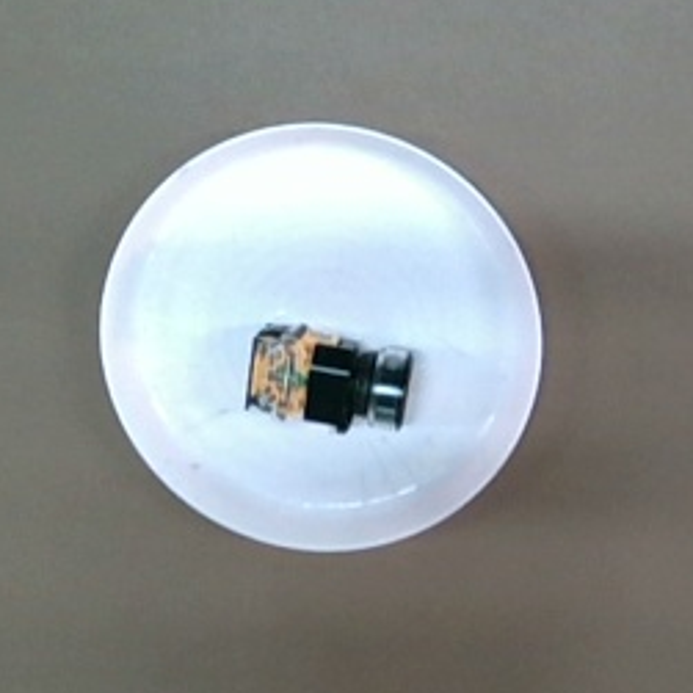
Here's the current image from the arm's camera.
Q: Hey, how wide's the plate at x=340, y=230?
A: 18.5 cm.
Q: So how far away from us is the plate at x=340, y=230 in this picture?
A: 45.3 cm.
